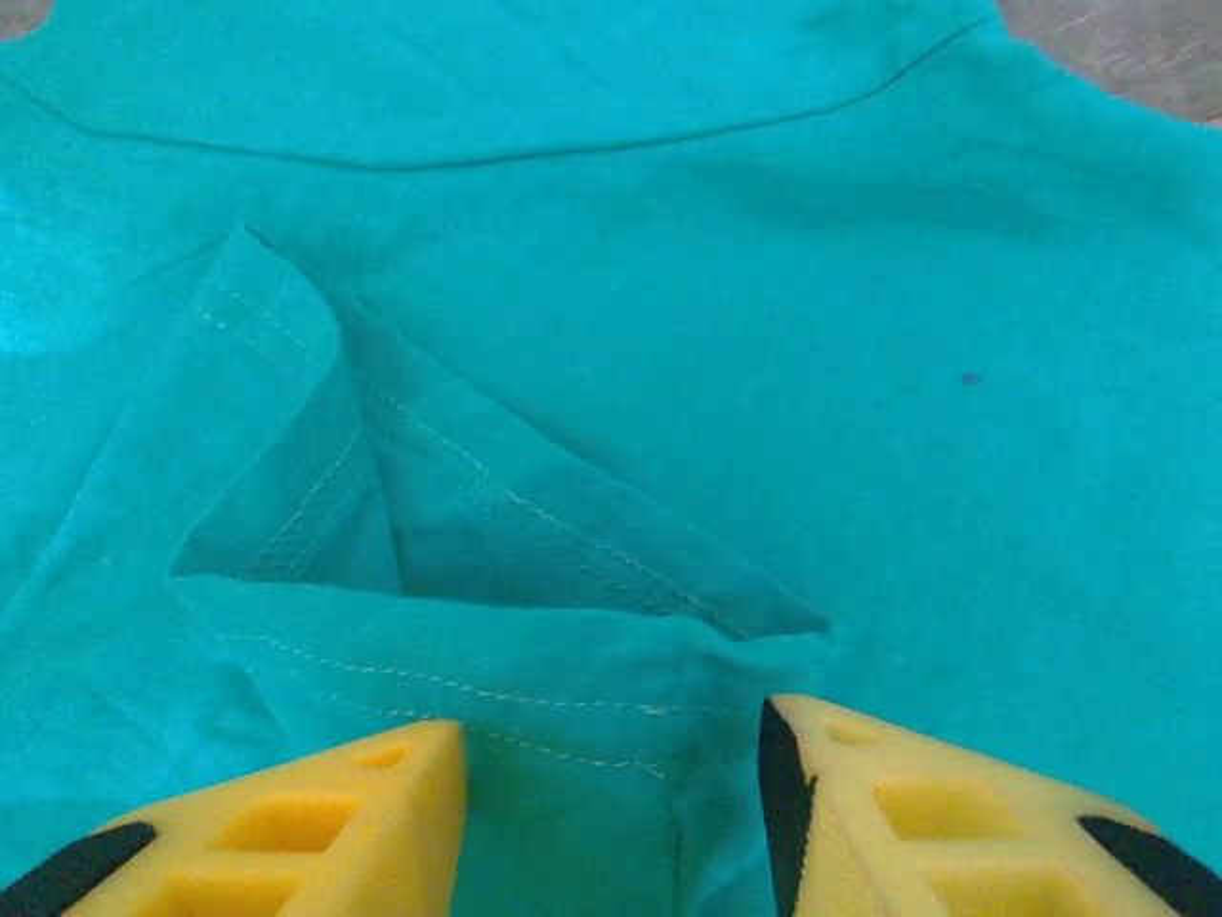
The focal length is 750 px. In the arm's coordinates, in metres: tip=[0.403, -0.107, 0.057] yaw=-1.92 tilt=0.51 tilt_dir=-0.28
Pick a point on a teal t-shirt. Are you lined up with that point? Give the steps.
Teal t-shirt: pixel (802, 325)
Spot straight below the gripper: (611, 738)
Gap right in the picture ~ 0.033 m
Gap up in the picture ~ 0.060 m
Picture right, in the arm's axes = (cos(yaw), sin(yaw)) = (cos(-1.92), sin(-1.92)) = (-0.342, -0.940)
Picture up, in the arm's axes = (-sin(yaw), cos(yaw)) = (0.940, -0.342)
Move = gap right * picture right + gap up * picture up = 0.033 * (-0.342, -0.940) + 0.060 * (0.940, -0.342) = (0.045, -0.052) m
Target = tip + move = (0.403, -0.107) + (0.045, -0.052) = (0.448, -0.159) m
Distance to move = sqrt(0.045**2 + (-0.052)**2) = 0.069 m
Lined up (within 0.02 m)? 0.069 >= 0.02, so no
